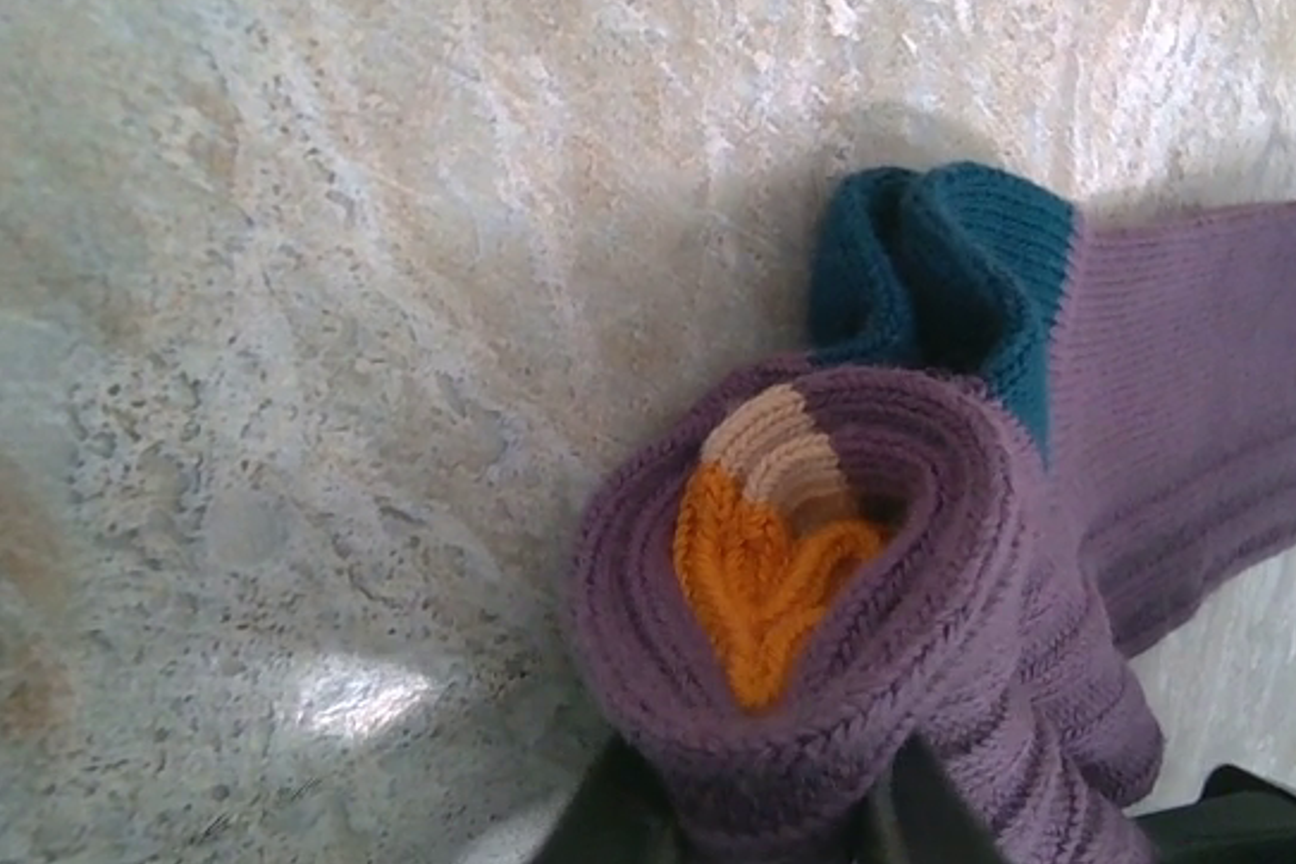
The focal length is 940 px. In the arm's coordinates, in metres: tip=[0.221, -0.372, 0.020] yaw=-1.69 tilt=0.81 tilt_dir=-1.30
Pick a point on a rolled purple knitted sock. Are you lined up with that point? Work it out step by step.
Rolled purple knitted sock: pixel (958, 590)
Going straight down, the gripper lands at: (678, 666)
Error right in the picture ≈ -0.001 m
Error up in the picture ≈ 0.021 m
Picture right, in the arm's axes = (cos(yaw), sin(yaw)) = (cos(-1.69), sin(-1.69)) = (-0.119, -0.993)
Picture up, in the arm's axes = (-sin(yaw), cos(yaw)) = (0.993, -0.119)
Move = error right × picture right + error up × picture up = -0.001 × (-0.119, -0.993) + 0.021 × (0.993, -0.119) = (0.021, -0.002) m
Goal = tip + move = (0.221, -0.372) + (0.021, -0.002) = (0.242, -0.374) m
Distance to move = √(0.021² + (-0.002)²) = 0.021 m
Lined up (within 0.02 m)? 0.021 ≥ 0.02, so no
